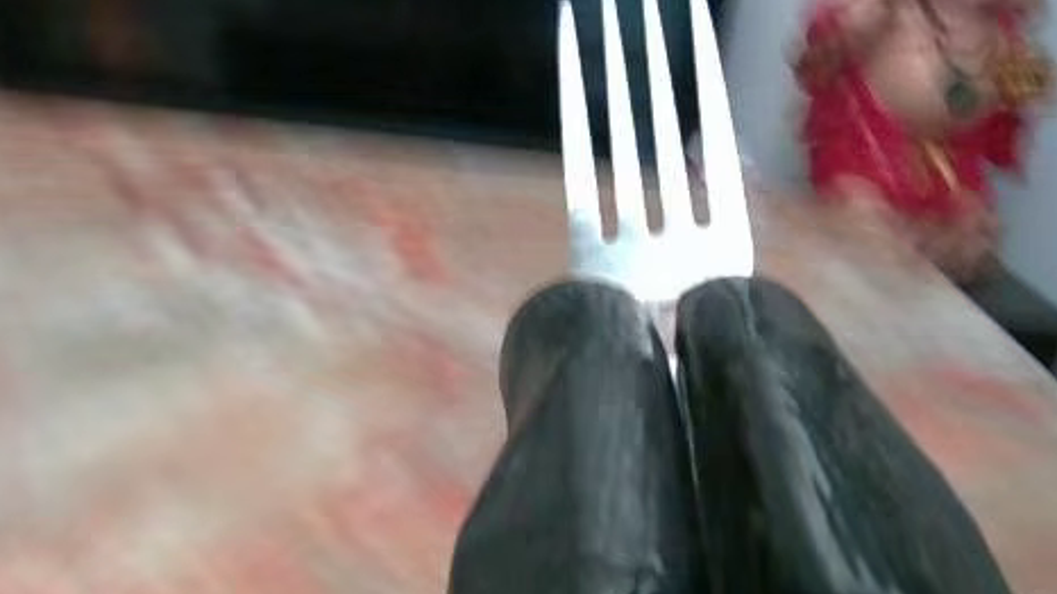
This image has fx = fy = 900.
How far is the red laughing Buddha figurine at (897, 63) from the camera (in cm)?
85.7
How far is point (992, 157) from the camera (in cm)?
84.8
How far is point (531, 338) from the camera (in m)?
0.084
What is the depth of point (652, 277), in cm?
10.8
